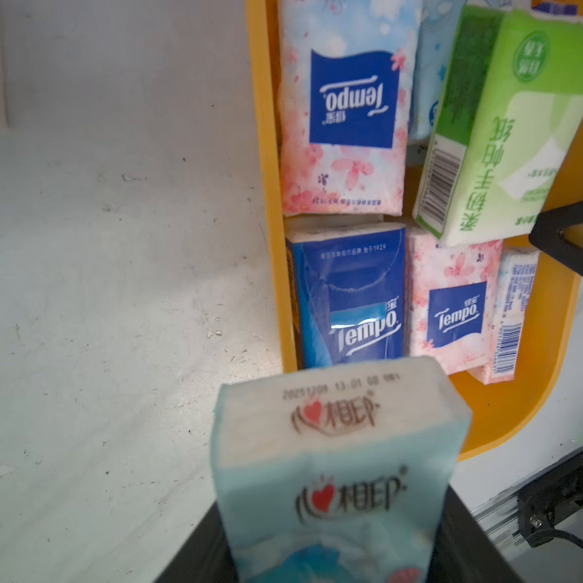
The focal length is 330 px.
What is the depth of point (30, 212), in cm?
14.3
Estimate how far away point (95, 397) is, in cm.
17.6
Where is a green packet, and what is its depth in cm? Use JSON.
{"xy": [526, 67], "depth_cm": 10.3}
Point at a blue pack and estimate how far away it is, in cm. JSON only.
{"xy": [345, 264], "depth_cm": 13.5}
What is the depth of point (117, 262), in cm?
16.0
